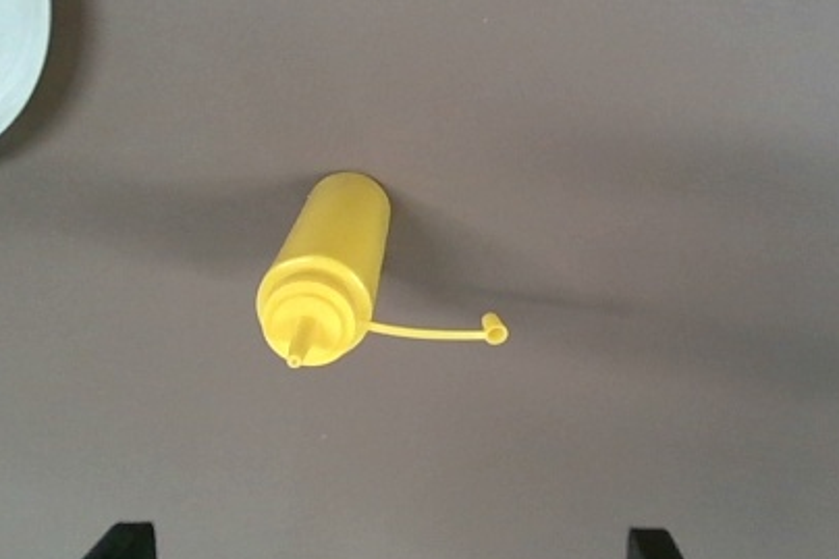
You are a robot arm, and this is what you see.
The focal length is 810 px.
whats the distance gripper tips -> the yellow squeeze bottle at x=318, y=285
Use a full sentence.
The Euclidean distance from the gripper fingertips to the yellow squeeze bottle at x=318, y=285 is 0.17 m.
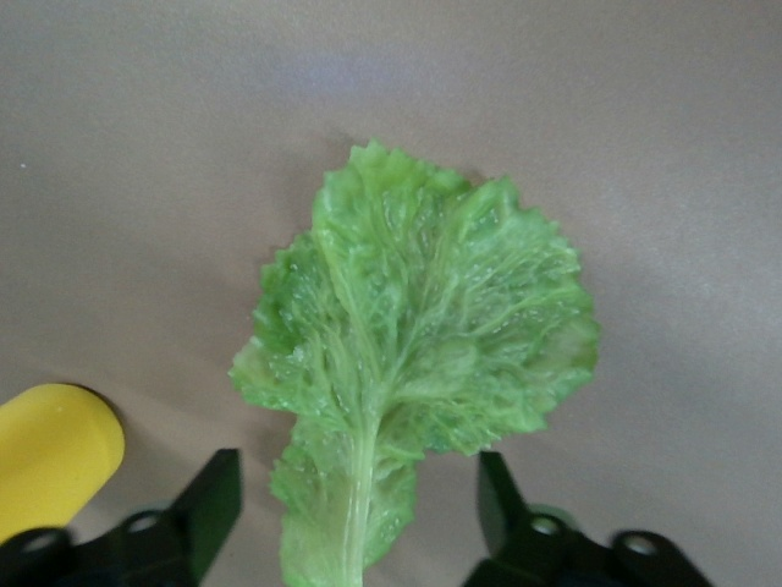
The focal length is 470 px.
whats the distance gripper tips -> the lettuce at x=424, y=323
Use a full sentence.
The Euclidean distance from the gripper fingertips to the lettuce at x=424, y=323 is 0.06 m.
